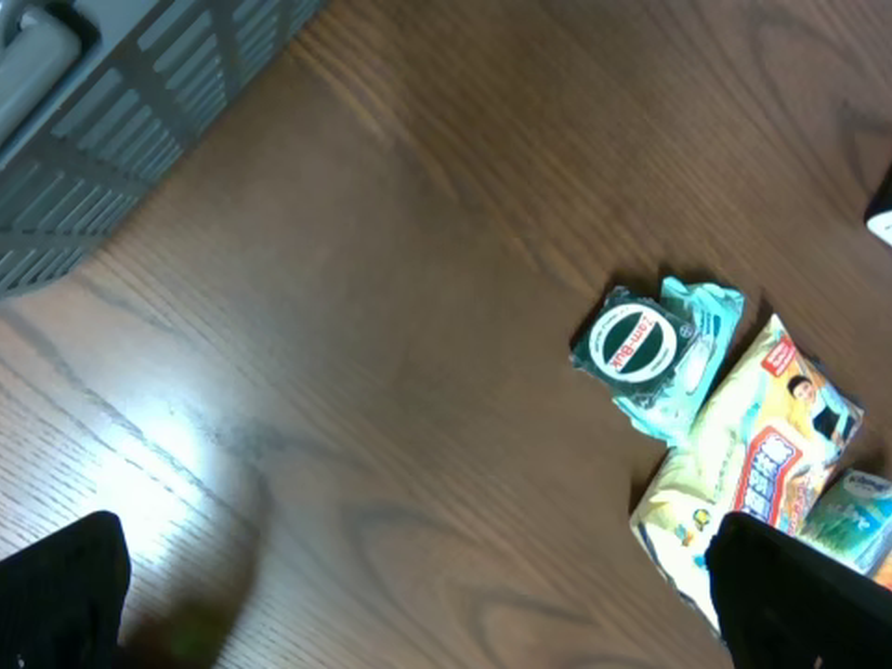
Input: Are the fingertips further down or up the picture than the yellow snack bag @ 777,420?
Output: down
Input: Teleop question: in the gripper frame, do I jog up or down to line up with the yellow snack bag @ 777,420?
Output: down
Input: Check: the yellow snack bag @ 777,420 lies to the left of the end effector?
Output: nope
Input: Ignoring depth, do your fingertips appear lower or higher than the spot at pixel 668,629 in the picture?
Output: higher
